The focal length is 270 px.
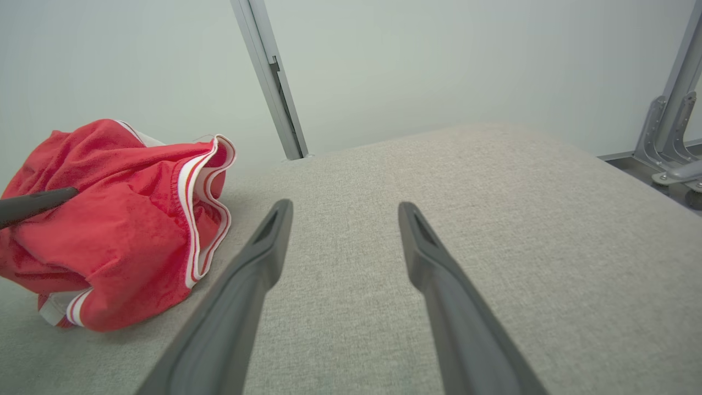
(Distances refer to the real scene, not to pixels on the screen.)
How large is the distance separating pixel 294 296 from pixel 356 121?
56.2 centimetres

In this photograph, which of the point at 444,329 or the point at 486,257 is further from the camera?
the point at 486,257

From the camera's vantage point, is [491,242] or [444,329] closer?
[444,329]

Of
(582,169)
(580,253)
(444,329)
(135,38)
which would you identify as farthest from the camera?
(135,38)

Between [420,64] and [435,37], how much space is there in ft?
0.207

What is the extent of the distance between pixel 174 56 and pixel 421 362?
75.2 cm

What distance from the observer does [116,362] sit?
0.632 feet

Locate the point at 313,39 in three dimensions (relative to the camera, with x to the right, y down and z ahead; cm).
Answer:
(-8.3, -35.4, 59.3)

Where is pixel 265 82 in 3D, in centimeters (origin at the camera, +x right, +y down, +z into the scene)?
(-20.6, -27.8, 64.0)

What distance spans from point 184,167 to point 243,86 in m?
0.476

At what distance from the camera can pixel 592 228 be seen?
0.219 metres

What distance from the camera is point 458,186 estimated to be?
0.960 feet

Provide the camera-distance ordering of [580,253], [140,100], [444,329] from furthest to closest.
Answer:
[140,100] > [580,253] > [444,329]

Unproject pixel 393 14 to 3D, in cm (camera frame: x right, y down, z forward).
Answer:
(9.2, -39.6, 57.1)

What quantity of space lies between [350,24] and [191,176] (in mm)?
515

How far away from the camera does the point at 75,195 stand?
20.5 centimetres

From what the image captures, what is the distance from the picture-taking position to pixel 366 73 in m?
0.636

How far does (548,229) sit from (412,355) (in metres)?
0.159

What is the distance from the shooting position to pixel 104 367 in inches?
7.51

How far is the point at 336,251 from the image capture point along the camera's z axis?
0.793ft

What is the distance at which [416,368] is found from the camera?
0.159 m

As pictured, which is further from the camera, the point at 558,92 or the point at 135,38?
the point at 558,92

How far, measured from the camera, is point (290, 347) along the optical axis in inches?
7.10
